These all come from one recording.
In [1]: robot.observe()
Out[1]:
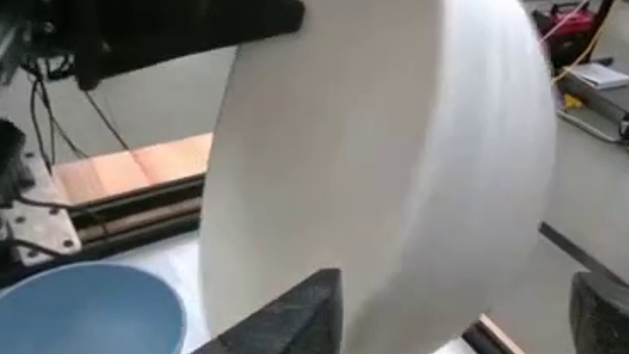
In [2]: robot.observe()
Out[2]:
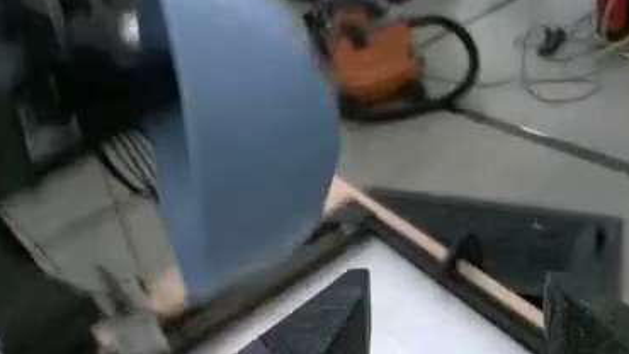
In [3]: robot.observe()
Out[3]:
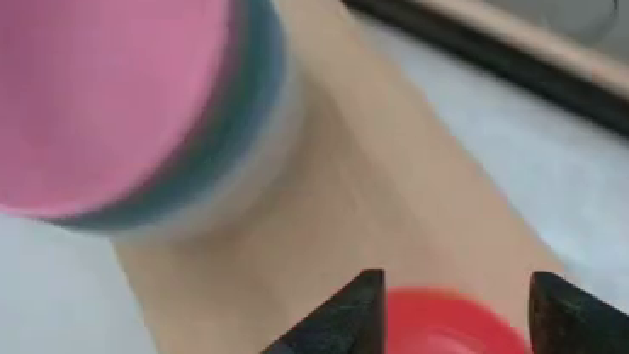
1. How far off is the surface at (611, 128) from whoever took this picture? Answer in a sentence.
From the lens, the surface at (611, 128) is about 12.1 inches away.
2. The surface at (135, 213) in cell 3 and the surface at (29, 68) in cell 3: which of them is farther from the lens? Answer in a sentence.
Comparing the surface at (29, 68) in cell 3 and the surface at (135, 213) in cell 3, the more distant object is the surface at (29, 68) in cell 3.
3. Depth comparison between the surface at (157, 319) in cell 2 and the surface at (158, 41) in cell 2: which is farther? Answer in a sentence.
Given the surface at (157, 319) in cell 2 and the surface at (158, 41) in cell 2, the farther one from the lens is the surface at (157, 319) in cell 2.
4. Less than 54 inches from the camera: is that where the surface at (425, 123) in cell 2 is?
no
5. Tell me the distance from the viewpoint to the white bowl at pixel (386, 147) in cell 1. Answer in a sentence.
Judging by eye, the white bowl at pixel (386, 147) in cell 1 is 7.8 inches from the camera.
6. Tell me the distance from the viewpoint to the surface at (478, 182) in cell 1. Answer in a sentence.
The camera sees the surface at (478, 182) in cell 1 at a depth of 4.7 inches.
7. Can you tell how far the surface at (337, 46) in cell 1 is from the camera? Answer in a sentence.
The depth of the surface at (337, 46) in cell 1 is 8.6 inches.
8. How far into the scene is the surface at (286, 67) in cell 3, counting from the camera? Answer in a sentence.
Along the camera's viewing axis, the surface at (286, 67) in cell 3 is 10.3 inches out.
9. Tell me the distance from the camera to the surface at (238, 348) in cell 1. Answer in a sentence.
The z-distance from the camera to the surface at (238, 348) in cell 1 is 2.9 inches.
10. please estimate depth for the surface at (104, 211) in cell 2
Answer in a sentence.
The distance between the lens and the surface at (104, 211) in cell 2 is 104.4 inches.
